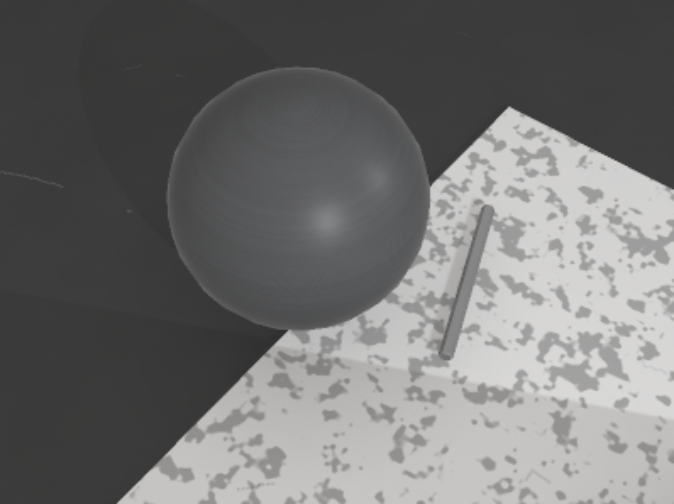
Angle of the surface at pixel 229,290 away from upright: 1 deg
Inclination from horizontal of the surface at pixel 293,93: 8 deg
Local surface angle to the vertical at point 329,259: 26 deg
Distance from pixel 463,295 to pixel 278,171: 3.0 in
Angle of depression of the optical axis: 53 deg
